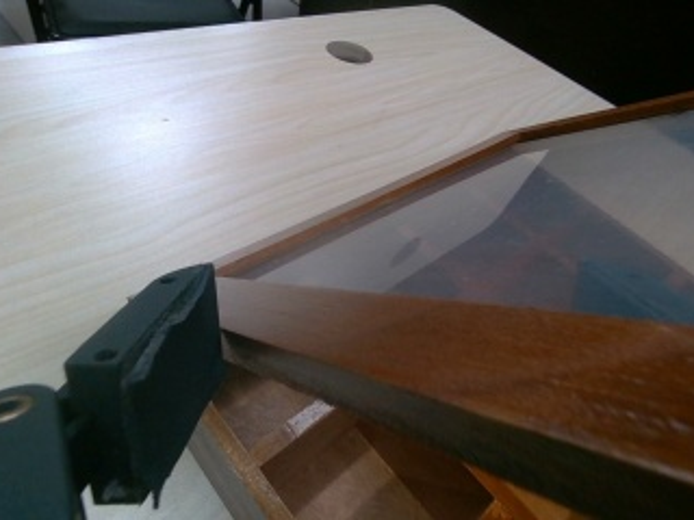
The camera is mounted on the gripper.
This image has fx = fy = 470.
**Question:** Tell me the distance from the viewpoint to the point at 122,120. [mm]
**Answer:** about 329 millimeters

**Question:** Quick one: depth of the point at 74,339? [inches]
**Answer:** about 8.5 inches

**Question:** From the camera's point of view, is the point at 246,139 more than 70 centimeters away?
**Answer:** no

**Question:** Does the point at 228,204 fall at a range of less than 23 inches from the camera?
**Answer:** yes

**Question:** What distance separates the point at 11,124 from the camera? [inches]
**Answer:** about 11.9 inches

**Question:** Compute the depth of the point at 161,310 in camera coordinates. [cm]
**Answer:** about 7.7 centimeters

